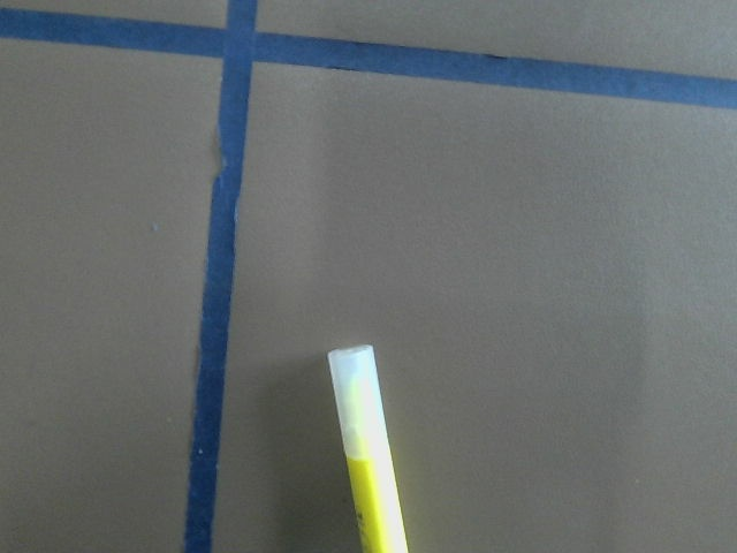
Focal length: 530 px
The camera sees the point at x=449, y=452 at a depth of 19.1 cm.
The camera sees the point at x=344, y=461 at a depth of 19.1 cm.
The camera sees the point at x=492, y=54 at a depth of 18.7 cm.
